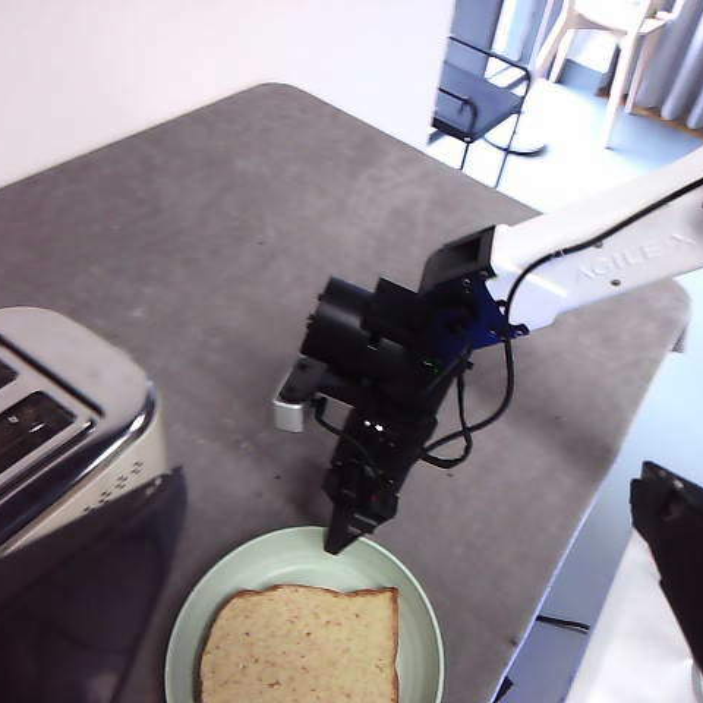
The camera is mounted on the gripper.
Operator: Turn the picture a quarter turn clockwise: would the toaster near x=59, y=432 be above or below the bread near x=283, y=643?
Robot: above
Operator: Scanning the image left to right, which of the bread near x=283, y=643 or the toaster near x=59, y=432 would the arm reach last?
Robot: the bread
